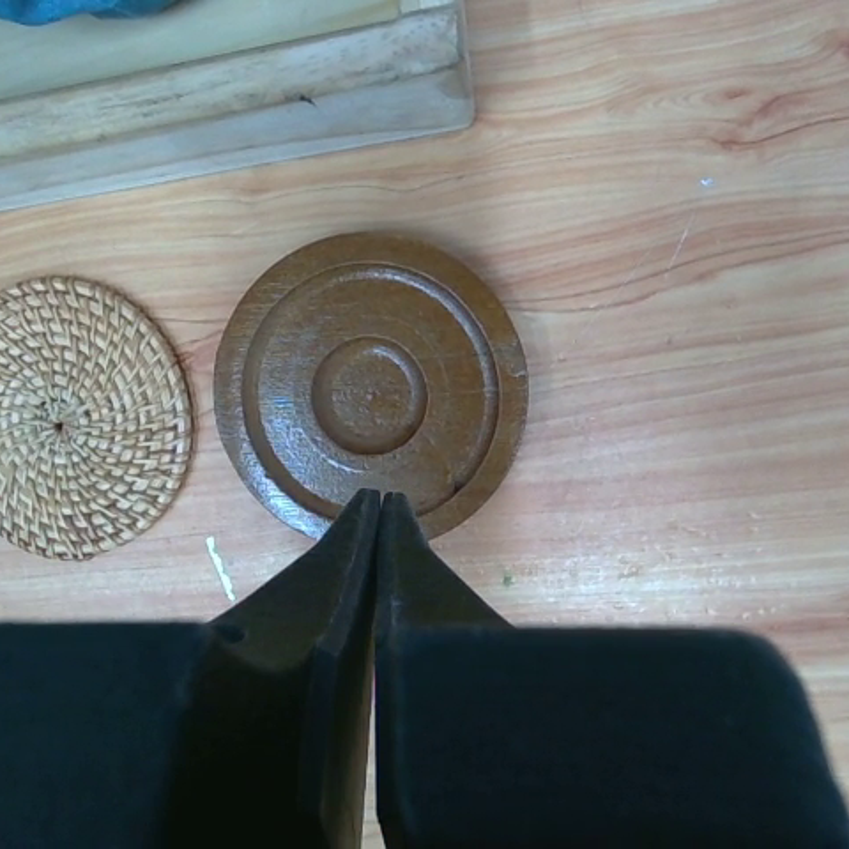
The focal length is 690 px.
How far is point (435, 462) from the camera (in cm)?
23.6
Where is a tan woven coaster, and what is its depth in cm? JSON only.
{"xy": [59, 393], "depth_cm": 25.7}
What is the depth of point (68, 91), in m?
0.197
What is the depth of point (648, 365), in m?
0.231
